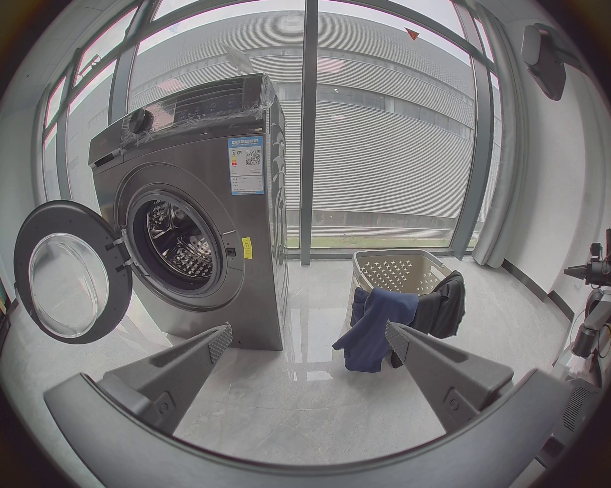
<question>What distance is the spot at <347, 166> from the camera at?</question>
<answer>Somewhere near 1.012 m.</answer>
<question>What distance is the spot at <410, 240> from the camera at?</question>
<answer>Somewhere near 1.294 m.</answer>
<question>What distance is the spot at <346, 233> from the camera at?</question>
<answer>Somewhere near 1.240 m.</answer>
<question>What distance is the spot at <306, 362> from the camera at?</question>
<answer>Somewhere near 0.550 m.</answer>
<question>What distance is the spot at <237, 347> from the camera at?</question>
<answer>Somewhere near 0.574 m.</answer>
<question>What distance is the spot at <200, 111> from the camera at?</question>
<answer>Somewhere near 0.221 m.</answer>
